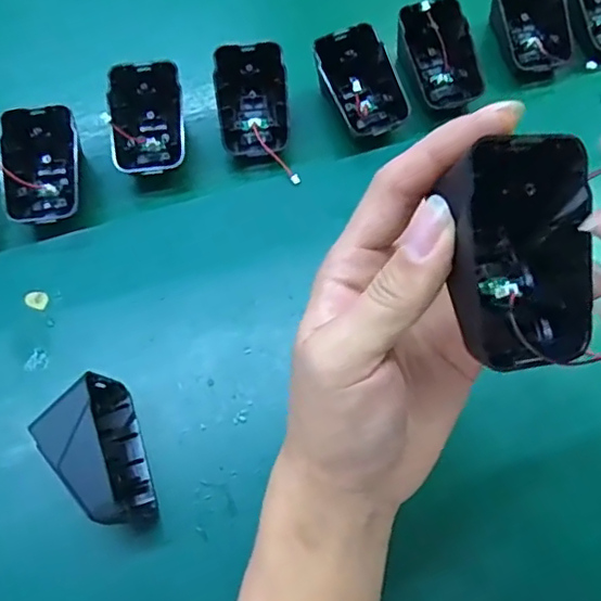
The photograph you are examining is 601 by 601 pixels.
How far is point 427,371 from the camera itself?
0.24 metres

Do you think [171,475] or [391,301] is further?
[171,475]

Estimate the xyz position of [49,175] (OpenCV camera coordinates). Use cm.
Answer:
(-15.5, -7.7, 37.7)

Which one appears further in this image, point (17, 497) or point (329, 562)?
point (17, 497)

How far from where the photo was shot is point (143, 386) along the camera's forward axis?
0.32 metres

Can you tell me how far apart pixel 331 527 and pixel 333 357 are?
0.07m

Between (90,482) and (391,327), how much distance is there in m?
0.16

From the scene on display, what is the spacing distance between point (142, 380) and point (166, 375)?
1.3 centimetres

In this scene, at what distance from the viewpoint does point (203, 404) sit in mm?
321

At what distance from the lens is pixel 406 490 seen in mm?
235

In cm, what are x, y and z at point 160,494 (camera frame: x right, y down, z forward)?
(-7.0, 9.6, 30.3)

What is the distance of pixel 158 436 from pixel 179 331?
0.193ft

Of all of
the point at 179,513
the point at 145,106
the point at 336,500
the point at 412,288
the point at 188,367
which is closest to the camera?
the point at 412,288

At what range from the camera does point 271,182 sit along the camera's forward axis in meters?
0.38

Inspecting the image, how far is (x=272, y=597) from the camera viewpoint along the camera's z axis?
22.1 cm

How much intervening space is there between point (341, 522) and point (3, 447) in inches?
7.70

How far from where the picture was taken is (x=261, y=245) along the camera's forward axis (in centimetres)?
36.1

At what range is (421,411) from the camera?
236 mm

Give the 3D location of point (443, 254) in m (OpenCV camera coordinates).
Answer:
(0.044, -0.014, 0.187)

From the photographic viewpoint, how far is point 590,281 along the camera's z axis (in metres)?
0.19

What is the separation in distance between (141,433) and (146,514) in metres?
0.04

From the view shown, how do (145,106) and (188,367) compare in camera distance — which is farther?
(145,106)

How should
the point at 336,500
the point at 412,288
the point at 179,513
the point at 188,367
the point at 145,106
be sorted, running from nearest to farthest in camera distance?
the point at 412,288 < the point at 336,500 < the point at 179,513 < the point at 188,367 < the point at 145,106
